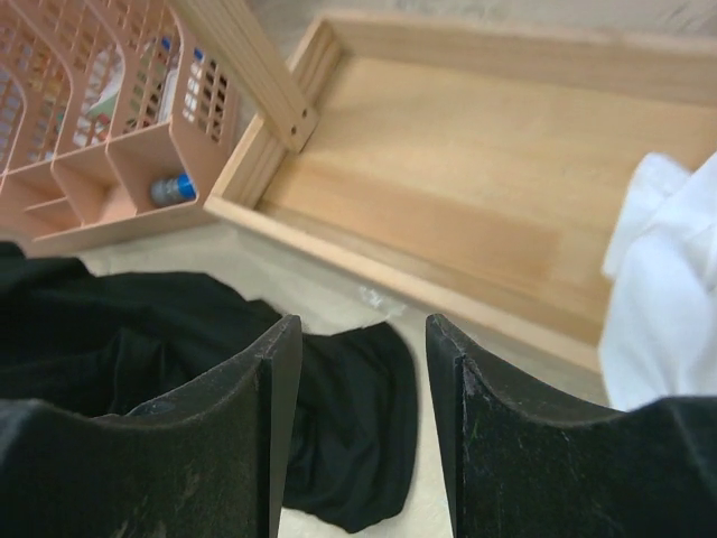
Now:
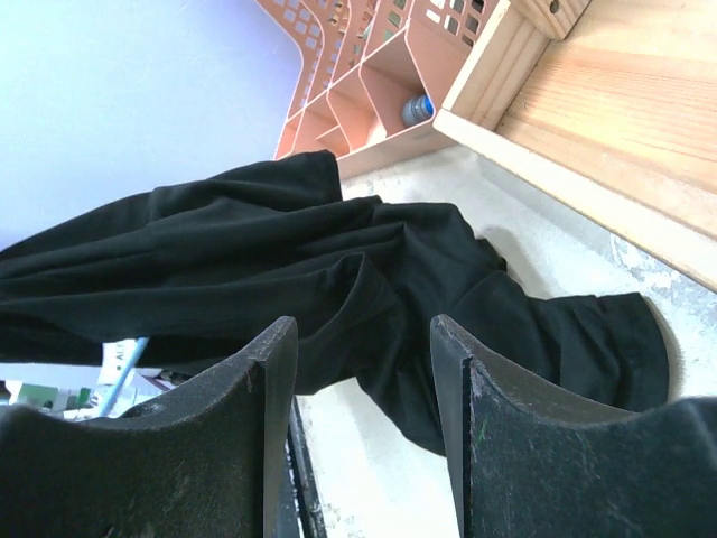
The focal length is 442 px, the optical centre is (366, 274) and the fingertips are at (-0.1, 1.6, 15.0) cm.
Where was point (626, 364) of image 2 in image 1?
[390, 368]
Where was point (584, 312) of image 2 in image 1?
[358, 339]
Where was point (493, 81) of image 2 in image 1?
[252, 175]
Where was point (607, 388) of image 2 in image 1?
[386, 385]
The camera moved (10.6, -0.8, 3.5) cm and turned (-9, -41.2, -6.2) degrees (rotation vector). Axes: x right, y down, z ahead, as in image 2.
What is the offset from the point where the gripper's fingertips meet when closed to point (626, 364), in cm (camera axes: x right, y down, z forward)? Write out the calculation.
Match in image 1: (390, 368)
Lens distortion: small
Corrected for the turn = (390, 368) rotated by (9, 41.2, 6.2) degrees = (778, 340)
Parallax in x = 778 - 626 = 152 px
Pixels from centre = 778 - 366 = 412 px
Depth = (focal length · move right - pixels from centre · move ahead) / parallax = (442 · 10.6 - 412 · 3.5) / 152 = (4685.2 - 1442) / 152 = 3243.2 / 152 = 21.3 cm
Right of the camera ≈ 12.7 cm
Down from the camera ≈ 4.4 cm
Offset = (right, down, depth) - fingertips = (12.7, 4.4, 21.3) - (-0.1, 1.6, 15.0) = (12.8, 2.8, 6.3) cm
Between the fingers? no
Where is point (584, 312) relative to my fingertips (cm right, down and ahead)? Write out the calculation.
Match in image 1: (358, 339)
Lens distortion: small
Corrected for the turn = (358, 339) rotated by (9, 41.2, 6.2) degrees = (730, 294)
Parallax in x = 730 - 584 = 146 px
Pixels from centre = 730 - 366 = 364 px
Depth = (focal length · move right - pixels from centre · move ahead) / parallax = (442 · 10.6 - 364 · 3.5) / 146 = (4685.2 - 1274) / 146 = 3411.2 / 146 = 23.4 cm
Right of the camera ≈ 11.7 cm
Down from the camera ≈ 2.0 cm
Offset = (right, down, depth) - fingertips = (11.7, 2.0, 23.4) - (-0.1, 1.6, 15.0) = (11.8, 0.4, 8.4) cm
Between the fingers? no
